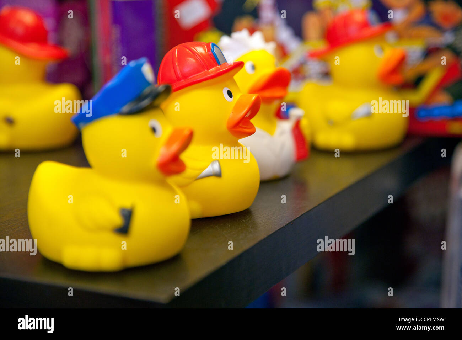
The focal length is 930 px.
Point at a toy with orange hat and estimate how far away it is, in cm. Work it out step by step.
Position in the image: (213, 127)
Opposite edges: (195, 41), (228, 212)
Size in pixels = √((228 - 195)² + (212 - 41)²) = 174 px
Physical size ≈ 9.5 cm
Distance from the camera = focal length · physical size / size in pixels = 930 · 9.5 / 174 = 50.8 cm
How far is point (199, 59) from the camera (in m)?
0.505
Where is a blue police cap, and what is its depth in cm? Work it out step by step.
Position in the image: (123, 93)
Opposite edges: (72, 121), (152, 78)
Size in pixels = √((152 - 72)² + (121 - 78)²) = 91 px
Physical size ≈ 4.1 cm
Distance from the camera = focal length · physical size / size in pixels = 930 · 4.1 / 91 = 41.9 cm
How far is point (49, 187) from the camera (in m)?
0.447
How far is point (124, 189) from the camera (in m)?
0.434
